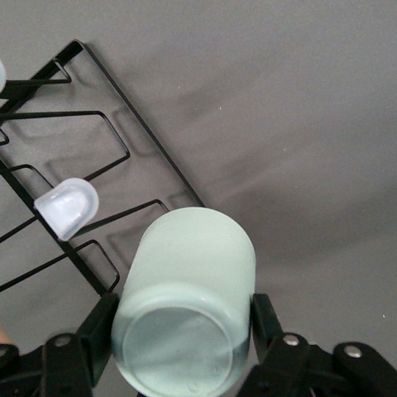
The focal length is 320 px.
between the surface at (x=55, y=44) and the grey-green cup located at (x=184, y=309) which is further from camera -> the surface at (x=55, y=44)
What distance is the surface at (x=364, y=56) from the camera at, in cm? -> approximately 24.9 centimetres
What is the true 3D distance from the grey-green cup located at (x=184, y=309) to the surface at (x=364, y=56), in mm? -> approximately 242 millimetres
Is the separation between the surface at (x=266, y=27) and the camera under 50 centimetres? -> yep
